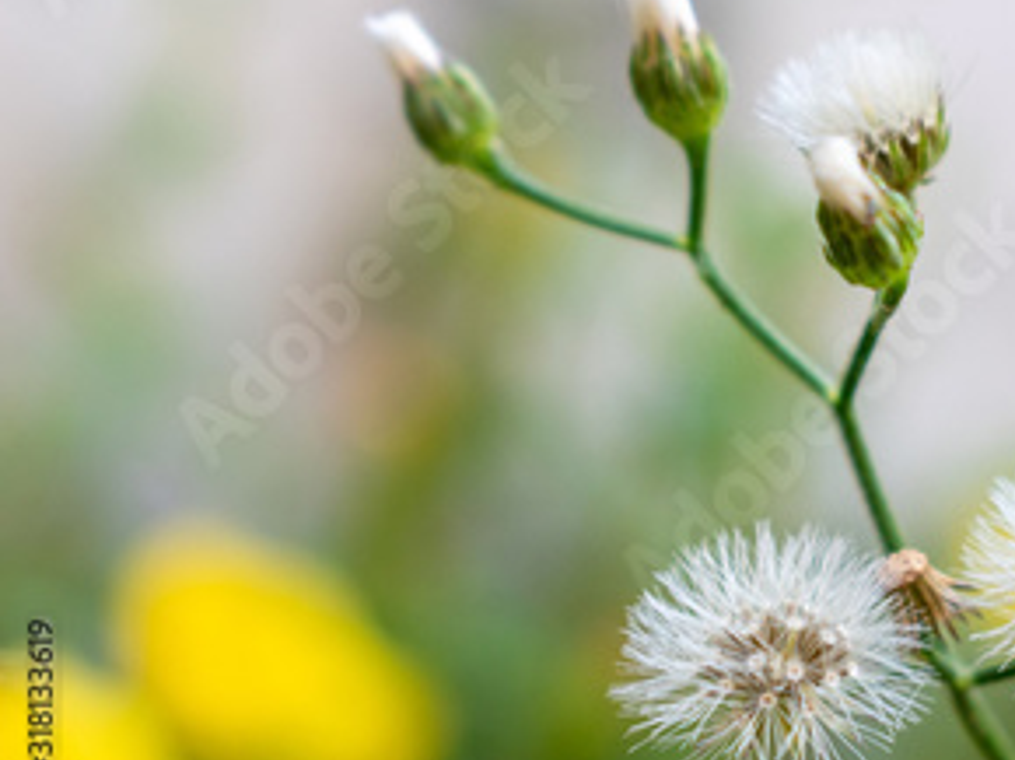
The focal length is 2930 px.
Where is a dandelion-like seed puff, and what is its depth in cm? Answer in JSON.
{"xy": [771, 660], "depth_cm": 11.8}
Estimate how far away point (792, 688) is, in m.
0.117
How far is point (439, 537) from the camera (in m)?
0.250
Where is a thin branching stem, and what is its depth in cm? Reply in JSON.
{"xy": [568, 208], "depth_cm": 12.5}
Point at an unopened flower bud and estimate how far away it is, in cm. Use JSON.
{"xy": [673, 57], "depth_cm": 13.0}
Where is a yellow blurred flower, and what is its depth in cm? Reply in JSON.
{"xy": [278, 677], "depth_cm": 20.1}
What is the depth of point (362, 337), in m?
0.263
